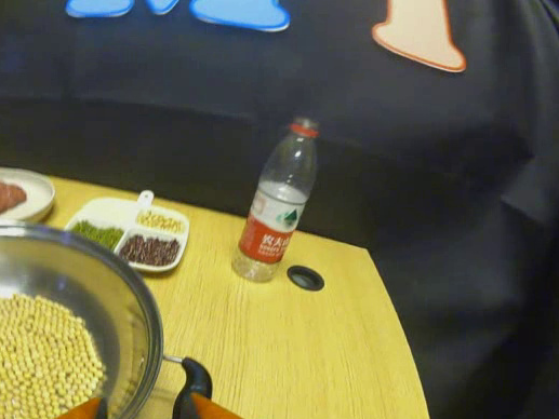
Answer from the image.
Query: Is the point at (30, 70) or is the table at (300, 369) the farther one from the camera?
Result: the point at (30, 70)
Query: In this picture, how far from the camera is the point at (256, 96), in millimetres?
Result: 509 mm
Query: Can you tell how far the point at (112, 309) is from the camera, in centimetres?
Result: 23.8 cm
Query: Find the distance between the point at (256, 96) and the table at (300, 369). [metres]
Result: 0.421 m
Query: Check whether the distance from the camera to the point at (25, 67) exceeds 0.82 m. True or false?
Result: false
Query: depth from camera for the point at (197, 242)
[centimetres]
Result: 47.4 cm
